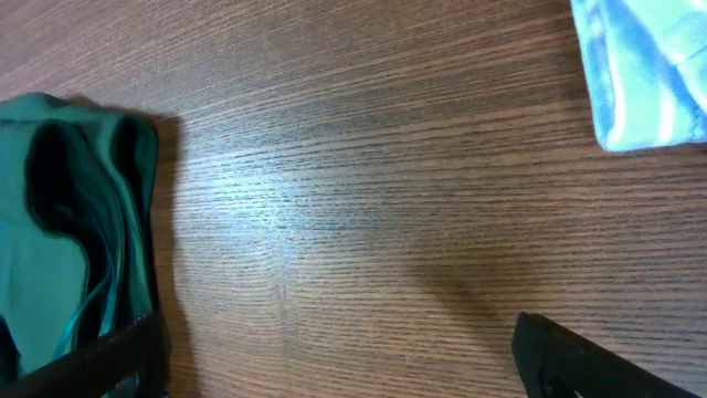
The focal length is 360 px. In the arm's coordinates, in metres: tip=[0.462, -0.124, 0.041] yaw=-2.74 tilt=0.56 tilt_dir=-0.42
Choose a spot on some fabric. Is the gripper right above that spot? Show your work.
Fabric: pixel (642, 34)
Going straight down, the gripper lands at: (400, 283)
Error right in the picture ≈ 0.068 m
Error up in the picture ≈ 0.076 m
Picture right, in the arm's axes = (cos(yaw), sin(yaw)) = (cos(-2.74), sin(-2.74)) = (-0.920, -0.391)
Picture up, in the arm's axes = (-sin(yaw), cos(yaw)) = (0.391, -0.920)
Move = error right × picture right + error up × picture up = 0.068 × (-0.920, -0.391) + 0.076 × (0.391, -0.920) = (-0.033, -0.097) m
Goal = tip + move = (0.462, -0.124) + (-0.033, -0.097) = (0.429, -0.221) m
Length of the move = √((-0.033)² + (-0.097)²) = 0.102 m
Lined up (within 0.02 m)? 0.102 ≥ 0.02, so no
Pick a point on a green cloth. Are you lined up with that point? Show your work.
Green cloth: pixel (77, 149)
Going straight down, the gripper lands at: (400, 283)
Error right in the picture ≈ -0.165 m
Error up in the picture ≈ 0.057 m
Picture right, in the arm's axes = (cos(yaw), sin(yaw)) = (cos(-2.74), sin(-2.74)) = (-0.920, -0.391)
Picture up, in the arm's axes = (-sin(yaw), cos(yaw)) = (0.391, -0.920)
Move = error right × picture right + error up × picture up = -0.165 × (-0.920, -0.391) + 0.057 × (0.391, -0.920) = (0.174, 0.012) m
Goal = tip + move = (0.462, -0.124) + (0.174, 0.012) = (0.636, -0.112) m
Length of the move = √(0.174² + 0.012²) = 0.174 m
Lined up (within 0.02 m)? 0.174 ≥ 0.02, so no
